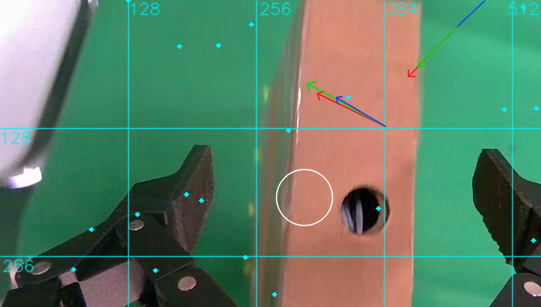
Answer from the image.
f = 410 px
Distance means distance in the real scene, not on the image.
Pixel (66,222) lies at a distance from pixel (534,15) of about 52.0 centimetres.
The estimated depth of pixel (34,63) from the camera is 40.1 centimetres.
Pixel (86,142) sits 39.8 centimetres from the camera.
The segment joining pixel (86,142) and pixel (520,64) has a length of 44.6 centimetres.
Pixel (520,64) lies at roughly 41.4 centimetres from the camera.
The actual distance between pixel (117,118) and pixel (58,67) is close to 7.3 centimetres.
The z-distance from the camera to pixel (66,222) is 38.8 centimetres.
